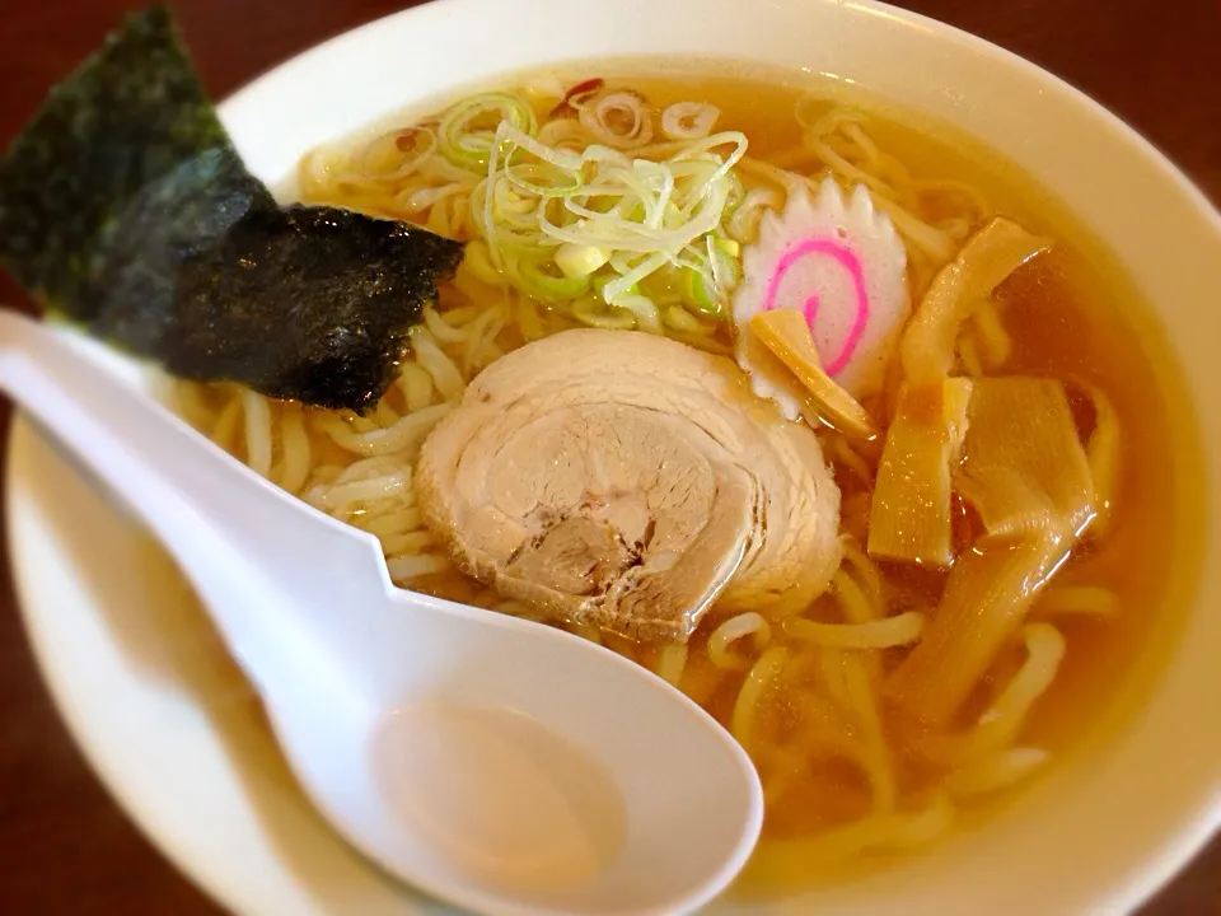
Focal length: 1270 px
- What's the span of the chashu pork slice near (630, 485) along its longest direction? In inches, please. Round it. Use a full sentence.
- The true length of the chashu pork slice near (630, 485), not its pixel size, is 3 in.
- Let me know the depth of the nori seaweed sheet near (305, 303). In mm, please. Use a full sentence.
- The camera is separated from the nori seaweed sheet near (305, 303) by 236 mm.
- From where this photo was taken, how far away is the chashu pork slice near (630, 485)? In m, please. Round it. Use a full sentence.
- The z-distance from the camera to the chashu pork slice near (630, 485) is 0.23 m.
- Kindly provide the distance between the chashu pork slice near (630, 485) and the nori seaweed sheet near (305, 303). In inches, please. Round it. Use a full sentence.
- The vector from the chashu pork slice near (630, 485) to the nori seaweed sheet near (305, 303) has a length of 3 in.
